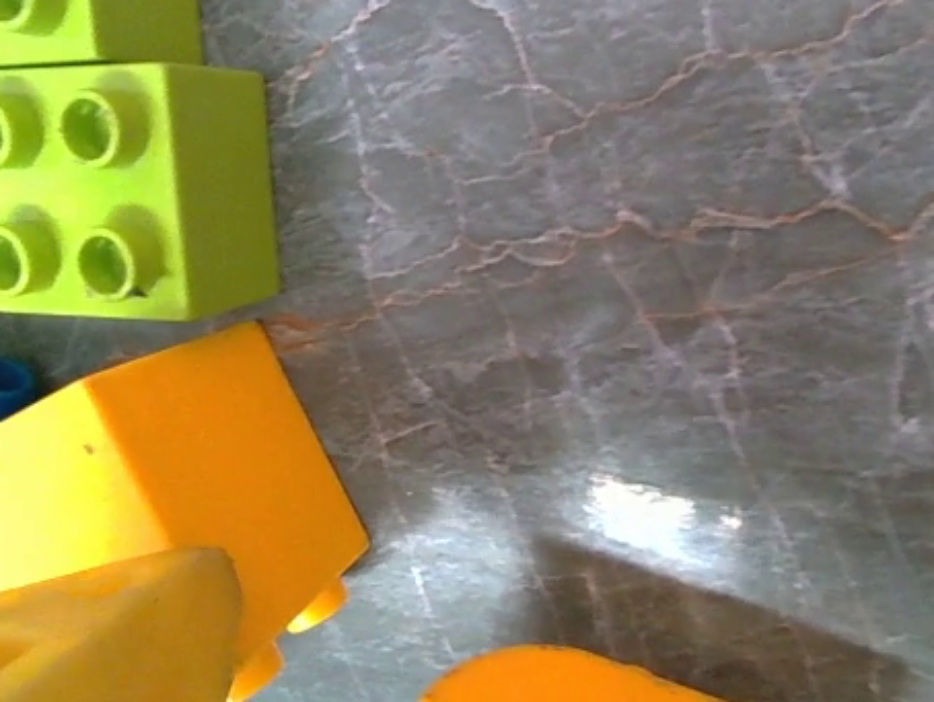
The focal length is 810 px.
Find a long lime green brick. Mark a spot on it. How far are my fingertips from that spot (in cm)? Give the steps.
Where the fingertips would meet: pixel (591, 586), depth: about 9.3 cm
Long lime green brick: pixel (101, 192), depth: about 9.9 cm
Ahead = object depth - fingertip depth = 9.9 - 9.3 = 0.6 cm
Right of the fingertips: about -6.1 cm
Down from the fingertips: about -4.6 cm
Distance = sqrt(ahead^2 + right^2 + down^2) = sqrt(0.6^2 + (-6.1)^2 + (-4.6)^2) = 7.7 cm
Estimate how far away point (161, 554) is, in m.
0.086
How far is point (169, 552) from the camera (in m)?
0.087
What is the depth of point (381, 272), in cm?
11.3
